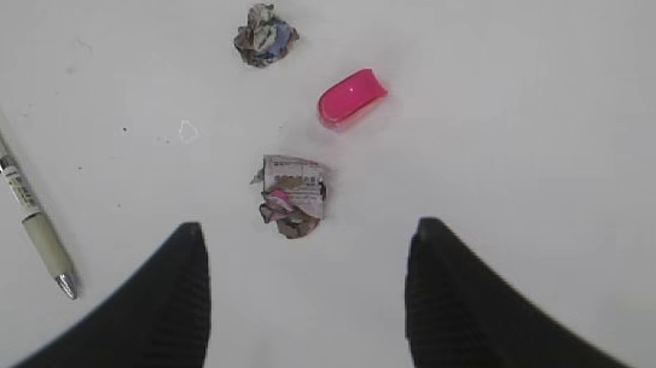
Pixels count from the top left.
[request] The distance from the gripper fingertips to the paper ball is what in cm? Leave out the unit.
[reply] 19.5
[request] Tell me which way, left or right, the TCP should go for the pink sharpener.
[reply] right
[request] What's the distance from my viewpoint to the pink sharpener in cm? Leave out the unit.
[reply] 31.3
